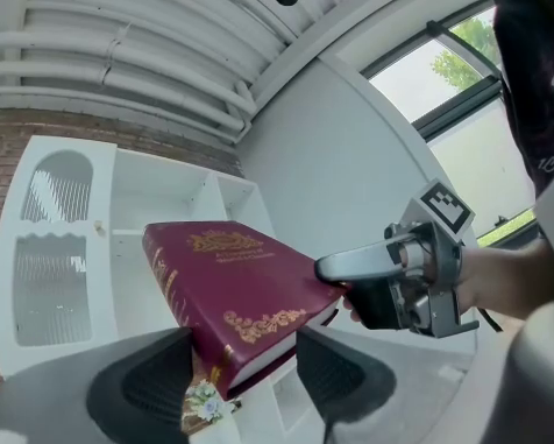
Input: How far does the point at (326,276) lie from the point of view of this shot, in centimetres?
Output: 14.5 centimetres
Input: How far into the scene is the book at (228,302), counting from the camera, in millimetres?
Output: 88 millimetres
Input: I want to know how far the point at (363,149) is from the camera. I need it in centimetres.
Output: 93.2 centimetres
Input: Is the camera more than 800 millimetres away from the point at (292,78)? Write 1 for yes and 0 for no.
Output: 1
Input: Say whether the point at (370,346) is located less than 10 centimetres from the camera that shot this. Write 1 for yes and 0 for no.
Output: 1
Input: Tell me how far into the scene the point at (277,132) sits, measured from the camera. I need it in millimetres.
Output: 1295 millimetres
